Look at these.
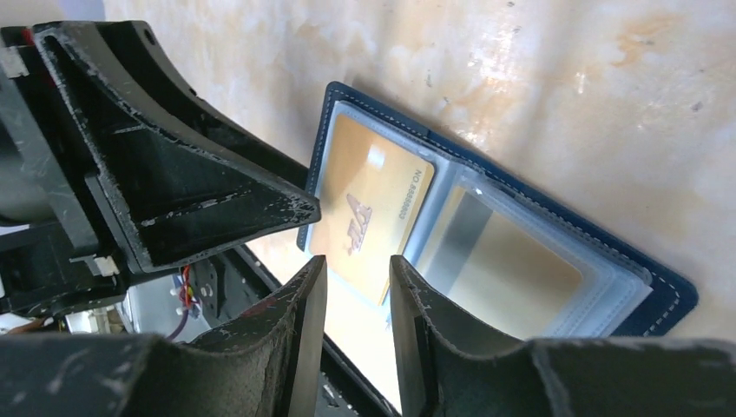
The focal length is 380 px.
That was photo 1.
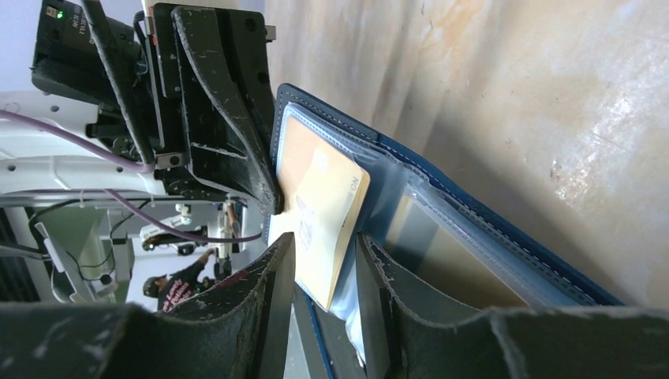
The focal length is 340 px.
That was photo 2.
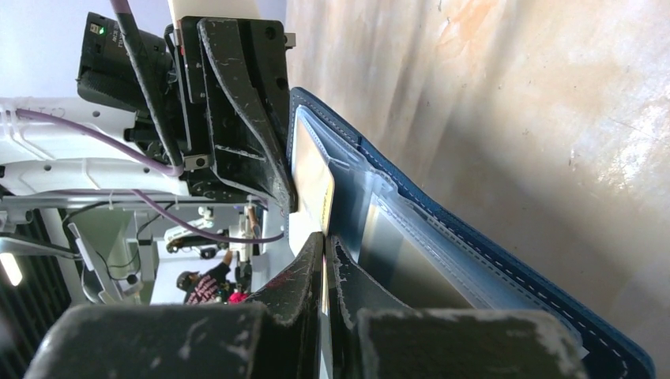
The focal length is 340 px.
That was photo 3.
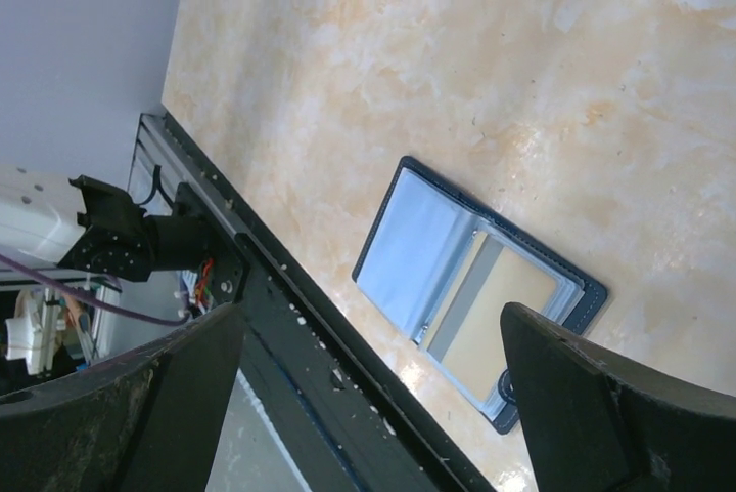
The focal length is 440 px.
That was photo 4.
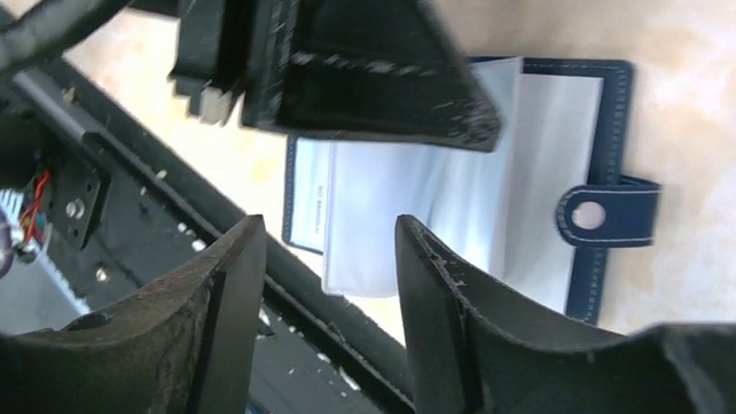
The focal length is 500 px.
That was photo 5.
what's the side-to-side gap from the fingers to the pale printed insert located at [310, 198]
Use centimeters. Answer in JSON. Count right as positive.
{"right_cm": -1.3}

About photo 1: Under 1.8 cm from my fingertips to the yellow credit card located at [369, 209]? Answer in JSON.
{"estimate": false}

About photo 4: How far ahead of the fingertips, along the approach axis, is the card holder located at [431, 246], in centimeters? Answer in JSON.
{"estimate_cm": 10.2}

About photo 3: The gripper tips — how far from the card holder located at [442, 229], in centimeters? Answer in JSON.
{"estimate_cm": 5.5}

